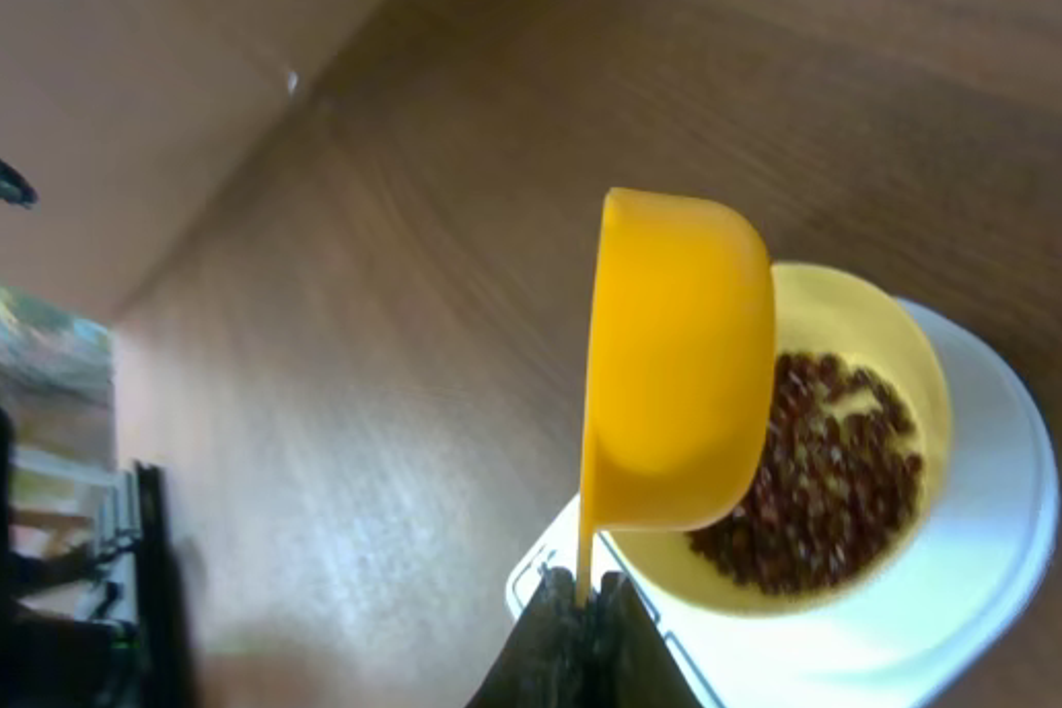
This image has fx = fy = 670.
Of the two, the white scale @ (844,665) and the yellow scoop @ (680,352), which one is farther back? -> The white scale.
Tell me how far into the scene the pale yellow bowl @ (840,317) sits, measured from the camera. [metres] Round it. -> About 0.24 metres.
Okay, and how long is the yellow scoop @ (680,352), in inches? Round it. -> About 2 inches.
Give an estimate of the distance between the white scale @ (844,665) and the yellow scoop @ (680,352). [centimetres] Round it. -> About 17 centimetres.
